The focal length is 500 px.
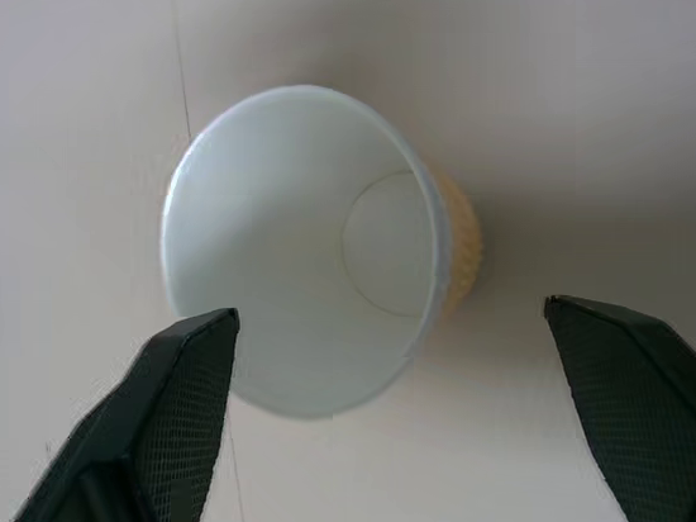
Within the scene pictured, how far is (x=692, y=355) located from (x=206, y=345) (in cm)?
7.4

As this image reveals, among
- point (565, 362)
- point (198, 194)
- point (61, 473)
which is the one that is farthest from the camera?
point (198, 194)

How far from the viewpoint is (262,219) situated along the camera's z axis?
0.154 m

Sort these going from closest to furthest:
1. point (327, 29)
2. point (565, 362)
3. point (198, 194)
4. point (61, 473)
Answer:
point (61, 473), point (565, 362), point (198, 194), point (327, 29)

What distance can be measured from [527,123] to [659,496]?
0.121m

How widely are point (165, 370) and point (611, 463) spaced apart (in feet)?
0.236

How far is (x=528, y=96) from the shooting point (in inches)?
6.36

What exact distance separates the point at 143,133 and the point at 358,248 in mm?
133

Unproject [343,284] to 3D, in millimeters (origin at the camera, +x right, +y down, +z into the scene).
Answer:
(-2, 9, 187)

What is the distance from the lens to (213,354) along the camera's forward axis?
0.088 meters

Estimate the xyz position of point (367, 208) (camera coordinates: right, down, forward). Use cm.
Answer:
(0.7, -2.0, 18.6)

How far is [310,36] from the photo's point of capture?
0.638ft

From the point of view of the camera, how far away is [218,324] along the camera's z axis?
9.1 centimetres

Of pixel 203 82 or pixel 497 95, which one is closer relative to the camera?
pixel 497 95

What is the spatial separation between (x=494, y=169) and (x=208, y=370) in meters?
0.122

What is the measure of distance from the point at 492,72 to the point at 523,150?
0.028 meters

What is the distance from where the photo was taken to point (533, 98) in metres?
0.161

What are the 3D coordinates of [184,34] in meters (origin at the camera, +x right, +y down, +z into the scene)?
(-0.076, -0.104, 0.226)

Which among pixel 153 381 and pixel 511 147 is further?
pixel 511 147

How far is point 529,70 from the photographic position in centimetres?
16.0

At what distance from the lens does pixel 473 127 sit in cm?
17.0

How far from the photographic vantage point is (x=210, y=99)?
22.3 centimetres

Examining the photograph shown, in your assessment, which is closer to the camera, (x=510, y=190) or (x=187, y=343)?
(x=187, y=343)
